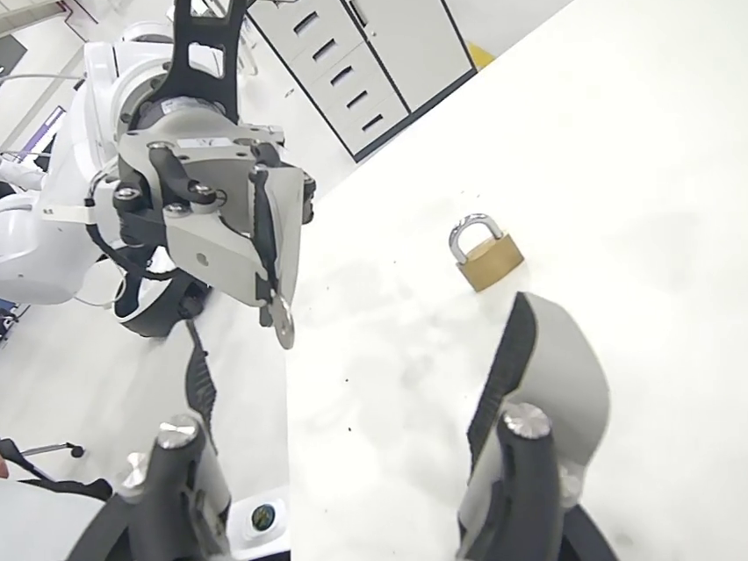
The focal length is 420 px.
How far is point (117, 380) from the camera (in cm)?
267.8
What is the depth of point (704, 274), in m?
0.23
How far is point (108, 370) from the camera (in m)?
2.87
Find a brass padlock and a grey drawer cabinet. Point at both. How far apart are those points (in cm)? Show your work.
Brass padlock: pixel (486, 257), depth ≈ 31.1 cm
Grey drawer cabinet: pixel (372, 60), depth ≈ 198.7 cm
Difference across the image ≈ 116.1 cm
Depth difference = 198.7 − 31.1 = 167.6 cm
Total distance = √(difference across the image² + depth difference²) = √(116.1² + 167.6²) = 203.9 cm
